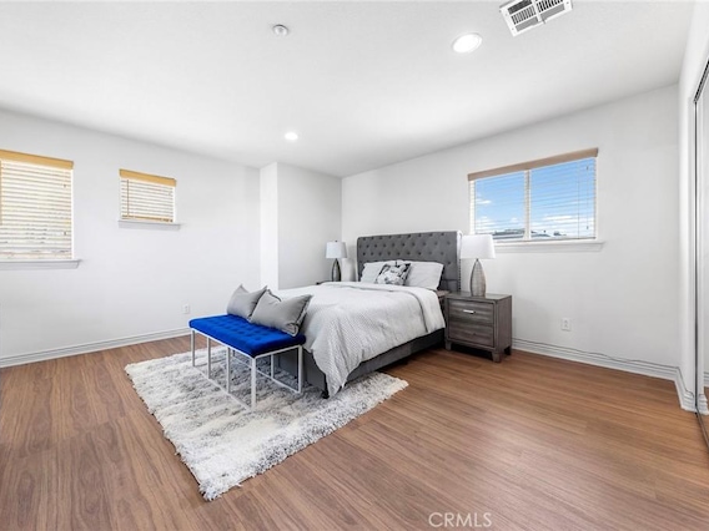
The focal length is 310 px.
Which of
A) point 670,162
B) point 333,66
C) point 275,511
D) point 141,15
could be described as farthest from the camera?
point 670,162

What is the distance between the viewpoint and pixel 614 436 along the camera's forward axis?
6.33 ft

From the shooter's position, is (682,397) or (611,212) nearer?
(682,397)

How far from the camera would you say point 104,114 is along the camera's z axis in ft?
9.60

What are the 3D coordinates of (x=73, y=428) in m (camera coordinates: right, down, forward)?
(-1.79, 1.03, 1.86)

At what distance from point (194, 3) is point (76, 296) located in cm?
317

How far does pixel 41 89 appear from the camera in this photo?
246 centimetres

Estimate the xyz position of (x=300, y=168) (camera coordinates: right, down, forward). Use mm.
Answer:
(-876, -1532, 4873)

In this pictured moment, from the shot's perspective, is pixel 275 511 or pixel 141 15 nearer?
pixel 275 511

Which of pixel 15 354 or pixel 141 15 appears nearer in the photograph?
pixel 141 15

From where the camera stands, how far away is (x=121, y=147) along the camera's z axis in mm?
3506

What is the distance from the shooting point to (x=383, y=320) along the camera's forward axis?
275cm

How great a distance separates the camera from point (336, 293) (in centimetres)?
329

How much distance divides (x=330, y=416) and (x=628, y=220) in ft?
10.3

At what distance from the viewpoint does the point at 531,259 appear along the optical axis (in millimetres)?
3501

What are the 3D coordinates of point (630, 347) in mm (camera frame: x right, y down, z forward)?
(2488, 739, 2971)

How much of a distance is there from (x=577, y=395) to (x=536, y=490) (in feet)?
4.32

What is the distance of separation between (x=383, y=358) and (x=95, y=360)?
2932mm

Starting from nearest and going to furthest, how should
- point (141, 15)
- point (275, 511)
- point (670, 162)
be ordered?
point (275, 511) → point (141, 15) → point (670, 162)

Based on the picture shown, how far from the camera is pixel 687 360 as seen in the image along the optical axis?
234 centimetres

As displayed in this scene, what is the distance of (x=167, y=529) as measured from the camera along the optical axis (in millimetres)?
1193

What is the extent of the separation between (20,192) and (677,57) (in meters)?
5.73

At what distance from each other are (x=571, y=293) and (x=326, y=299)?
2465 mm
